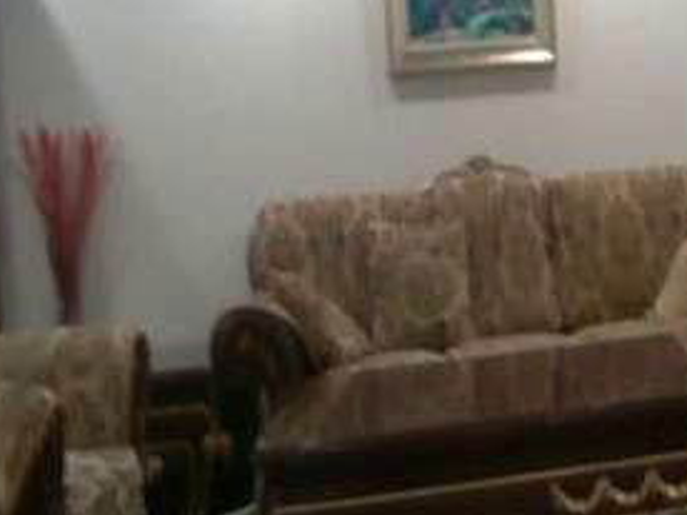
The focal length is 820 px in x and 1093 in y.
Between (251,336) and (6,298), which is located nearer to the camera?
(251,336)

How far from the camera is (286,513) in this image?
5.482 feet

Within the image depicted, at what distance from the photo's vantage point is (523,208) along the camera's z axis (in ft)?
11.36

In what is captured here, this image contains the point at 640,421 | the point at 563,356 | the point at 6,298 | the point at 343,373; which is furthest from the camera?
the point at 6,298

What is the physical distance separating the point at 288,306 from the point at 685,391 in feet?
5.13

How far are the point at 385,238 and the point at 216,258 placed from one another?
2.760 feet

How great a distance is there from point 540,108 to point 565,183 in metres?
0.39

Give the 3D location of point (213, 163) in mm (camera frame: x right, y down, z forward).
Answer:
(-569, -318, 3695)

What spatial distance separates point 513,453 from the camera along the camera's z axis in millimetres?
1676

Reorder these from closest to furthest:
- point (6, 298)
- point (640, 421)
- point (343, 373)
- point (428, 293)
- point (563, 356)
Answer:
point (640, 421)
point (563, 356)
point (343, 373)
point (428, 293)
point (6, 298)

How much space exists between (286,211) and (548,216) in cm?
112.9

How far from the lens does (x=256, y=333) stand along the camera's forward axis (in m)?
2.80

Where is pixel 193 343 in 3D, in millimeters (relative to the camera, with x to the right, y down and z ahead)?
(-639, 277, 3590)

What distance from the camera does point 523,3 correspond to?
12.234 feet

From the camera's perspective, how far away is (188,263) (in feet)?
12.10

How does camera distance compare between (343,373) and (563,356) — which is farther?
(343,373)

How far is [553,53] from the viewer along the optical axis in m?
3.72

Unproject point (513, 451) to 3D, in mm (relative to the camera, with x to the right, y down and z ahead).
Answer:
(359, 303, 1676)

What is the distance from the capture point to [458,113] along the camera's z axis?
373.5 centimetres

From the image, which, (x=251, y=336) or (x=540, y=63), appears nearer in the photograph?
(x=251, y=336)

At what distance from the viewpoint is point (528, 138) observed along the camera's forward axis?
147.47 inches

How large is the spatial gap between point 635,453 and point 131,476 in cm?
118.5

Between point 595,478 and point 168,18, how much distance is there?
2.66 meters
